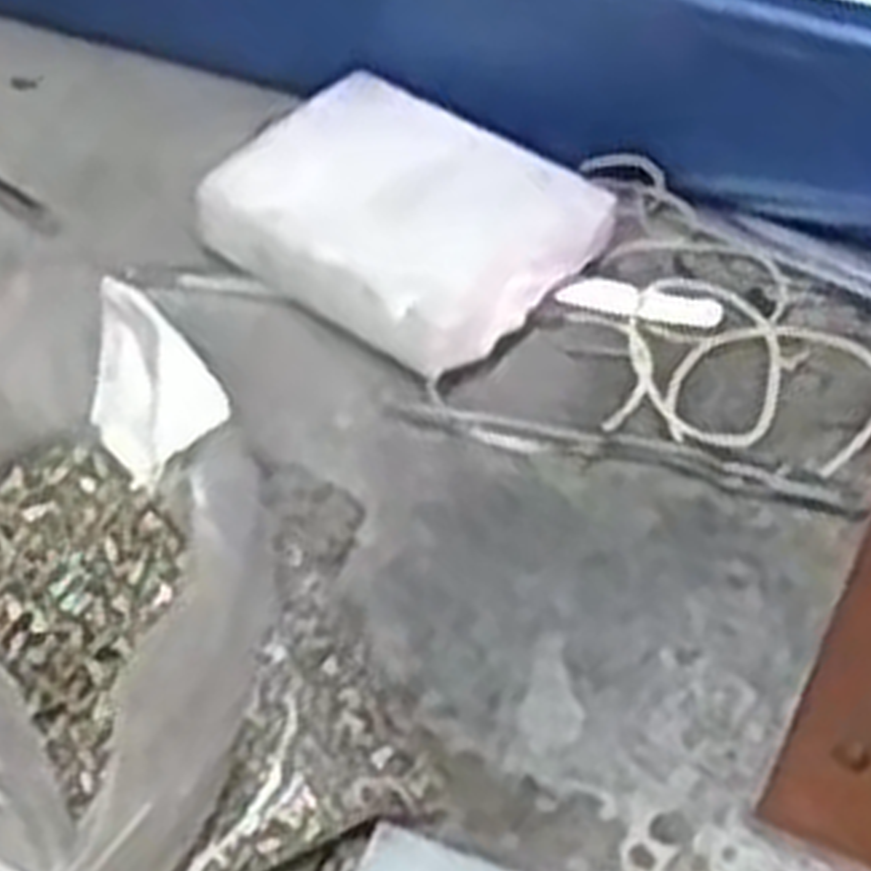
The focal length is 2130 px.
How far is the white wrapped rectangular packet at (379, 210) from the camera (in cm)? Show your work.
Opposite edges: (251, 139), (542, 305)
Physical size ≈ 8.1 cm
Size in the image = sqrt((542 - 251)^2 + (305 - 139)^2) = 335 px
Distance from the camera = focal length * physical size / size in the image = 2130 * 8.1 / 335 = 51.5 cm
